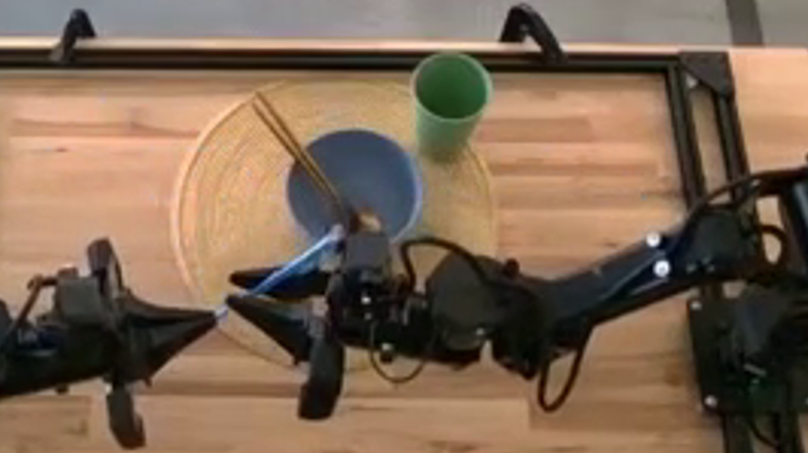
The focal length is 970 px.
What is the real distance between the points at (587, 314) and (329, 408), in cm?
21.6
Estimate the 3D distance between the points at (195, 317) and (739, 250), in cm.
43.2
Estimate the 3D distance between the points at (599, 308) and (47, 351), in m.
0.446
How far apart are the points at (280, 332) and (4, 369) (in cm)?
22.2
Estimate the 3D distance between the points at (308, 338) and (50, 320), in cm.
22.0
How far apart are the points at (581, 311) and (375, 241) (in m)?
0.174
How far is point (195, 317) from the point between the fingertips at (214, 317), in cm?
1.7
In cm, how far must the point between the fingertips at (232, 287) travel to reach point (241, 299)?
1.9
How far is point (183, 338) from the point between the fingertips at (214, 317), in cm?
3.2
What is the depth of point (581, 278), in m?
0.773
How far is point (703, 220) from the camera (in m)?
0.701
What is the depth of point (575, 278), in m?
0.777
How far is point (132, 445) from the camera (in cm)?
78.9
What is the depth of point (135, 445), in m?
0.791
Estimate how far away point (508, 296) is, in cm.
73.1
